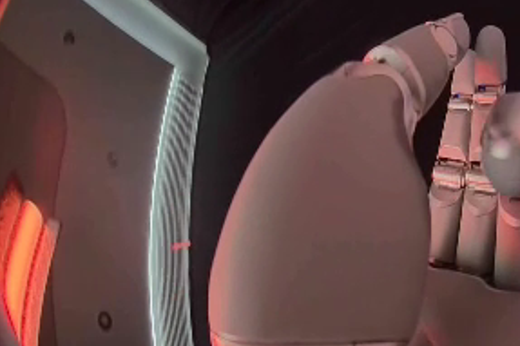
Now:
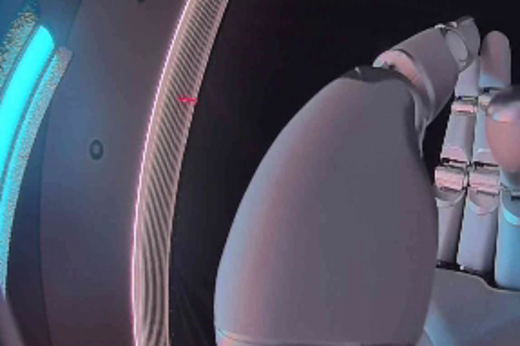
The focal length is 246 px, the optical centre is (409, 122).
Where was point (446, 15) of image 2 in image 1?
hidden
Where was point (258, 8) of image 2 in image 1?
[224, 135]
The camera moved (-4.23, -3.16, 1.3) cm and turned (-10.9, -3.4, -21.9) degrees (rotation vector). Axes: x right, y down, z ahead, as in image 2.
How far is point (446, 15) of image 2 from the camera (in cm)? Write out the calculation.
In image 1: hidden, so can't triangulate
Depth by eye ≈ 73.5 cm
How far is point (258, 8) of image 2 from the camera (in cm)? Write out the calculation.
In image 1: (224, 135)
Lens distortion: too large to triangulate
Depth by eye ≈ 113.0 cm
